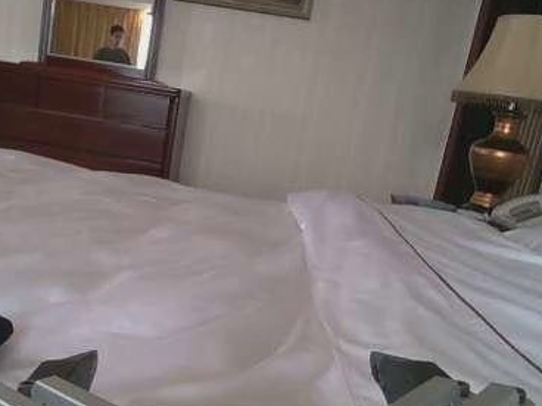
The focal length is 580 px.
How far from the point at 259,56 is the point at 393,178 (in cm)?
109.8

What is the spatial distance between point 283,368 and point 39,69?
112.14 inches

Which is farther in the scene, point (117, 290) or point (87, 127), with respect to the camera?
point (87, 127)

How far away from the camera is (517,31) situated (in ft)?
7.161

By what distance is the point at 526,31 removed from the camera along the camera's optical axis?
216.6cm

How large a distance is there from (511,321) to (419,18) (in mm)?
3096

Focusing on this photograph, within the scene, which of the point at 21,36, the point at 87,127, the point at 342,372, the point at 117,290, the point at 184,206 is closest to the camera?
the point at 342,372

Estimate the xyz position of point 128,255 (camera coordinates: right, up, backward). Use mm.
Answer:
(-198, -73, -783)

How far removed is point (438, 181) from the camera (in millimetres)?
3576

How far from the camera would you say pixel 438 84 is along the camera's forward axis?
3543mm

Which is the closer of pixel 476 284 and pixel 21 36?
pixel 476 284

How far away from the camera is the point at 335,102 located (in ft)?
11.613

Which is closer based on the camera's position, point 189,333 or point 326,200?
point 189,333

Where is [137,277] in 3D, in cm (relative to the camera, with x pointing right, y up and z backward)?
(-16.8, -9.4, -71.0)

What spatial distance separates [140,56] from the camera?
3416 millimetres

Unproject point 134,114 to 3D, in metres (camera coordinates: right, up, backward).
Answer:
(-0.726, 0.472, -3.029)

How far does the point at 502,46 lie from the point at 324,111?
1.438 metres

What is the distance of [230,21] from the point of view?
3435 millimetres

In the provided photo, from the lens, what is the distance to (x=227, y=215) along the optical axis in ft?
3.904

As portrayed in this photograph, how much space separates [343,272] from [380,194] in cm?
286.9

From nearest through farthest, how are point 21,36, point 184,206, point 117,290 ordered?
point 117,290
point 184,206
point 21,36

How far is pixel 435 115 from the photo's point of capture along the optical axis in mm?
3571

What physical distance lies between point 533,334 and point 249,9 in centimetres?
308.4
